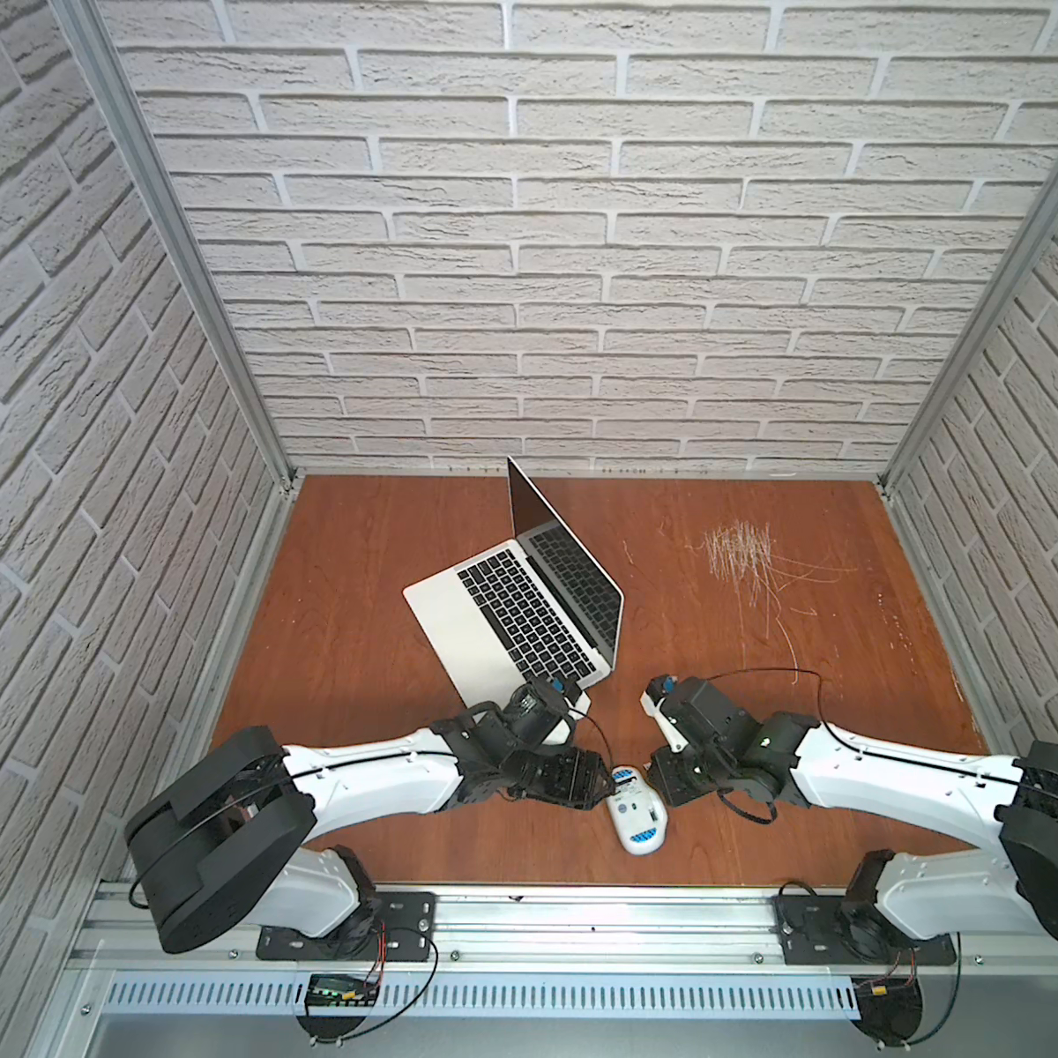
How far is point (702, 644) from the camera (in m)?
1.002
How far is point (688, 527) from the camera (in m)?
1.159
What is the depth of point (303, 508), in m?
1.195
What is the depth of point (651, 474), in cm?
126.8
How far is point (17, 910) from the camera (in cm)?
66.0
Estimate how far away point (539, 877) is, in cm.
79.3
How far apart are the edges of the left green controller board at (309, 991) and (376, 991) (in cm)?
8.3
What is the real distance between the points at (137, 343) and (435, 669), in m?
0.598
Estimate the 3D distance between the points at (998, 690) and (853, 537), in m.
0.323
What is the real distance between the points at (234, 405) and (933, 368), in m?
1.192
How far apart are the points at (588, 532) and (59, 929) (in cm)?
87.5
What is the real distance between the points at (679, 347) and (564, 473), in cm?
33.8
